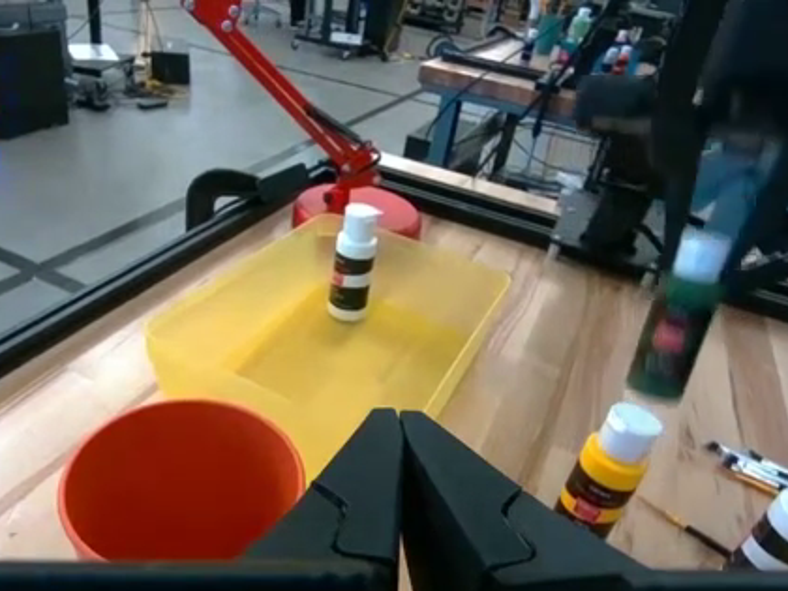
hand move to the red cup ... left: 80 mm, then down: 92 mm, then forward: 135 mm
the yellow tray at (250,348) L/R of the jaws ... left
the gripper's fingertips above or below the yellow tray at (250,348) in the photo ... below
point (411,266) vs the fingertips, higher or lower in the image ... higher
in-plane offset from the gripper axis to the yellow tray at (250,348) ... left: 84 mm, then down: 116 mm
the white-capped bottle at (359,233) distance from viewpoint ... 491 mm
